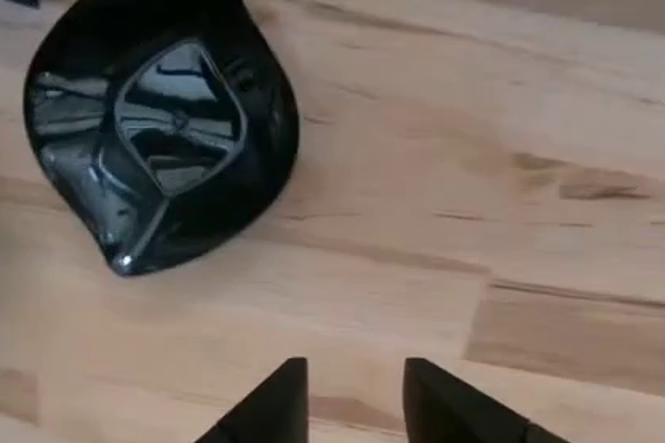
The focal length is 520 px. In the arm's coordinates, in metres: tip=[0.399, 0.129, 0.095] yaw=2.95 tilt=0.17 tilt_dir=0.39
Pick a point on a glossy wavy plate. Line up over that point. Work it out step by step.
Glossy wavy plate: pixel (163, 128)
Going straight down, the gripper lands at: (381, 219)
Gap right in the picture: about -0.070 m
Gap up in the picture: about 0.037 m
Picture right, in the arm's axes = (cos(yaw), sin(yaw)) = (cos(2.95), sin(2.95)) = (-0.982, 0.190)
Picture up, in the arm's axes = (-sin(yaw), cos(yaw)) = (-0.190, -0.982)
Move = gap right * picture right + gap up * picture up = -0.070 * (-0.982, 0.190) + 0.037 * (-0.190, -0.982) = (0.062, -0.050) m
Goal = tip + move = (0.399, 0.129) + (0.062, -0.050) = (0.461, 0.079) m
Length of the move = sqrt(0.062^2 + (-0.050)^2) = 0.080 m
Lined up before the move (within 0.02 m)? 0.080 >= 0.02, so no
